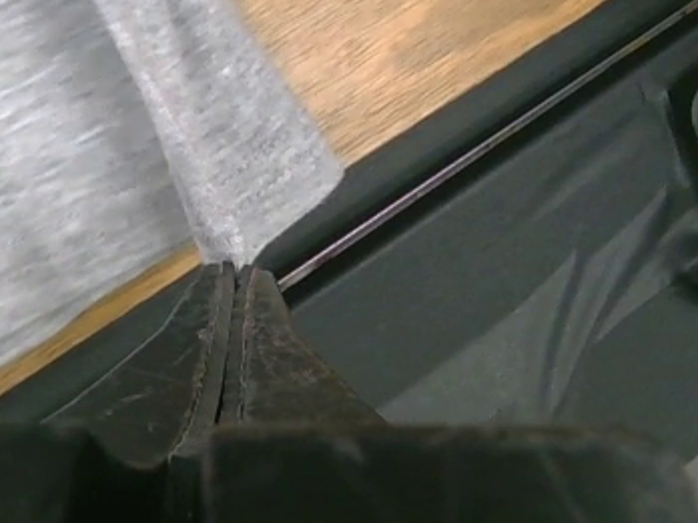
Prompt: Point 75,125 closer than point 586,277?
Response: Yes.

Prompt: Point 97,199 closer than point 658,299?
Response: Yes.

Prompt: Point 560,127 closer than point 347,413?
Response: No.

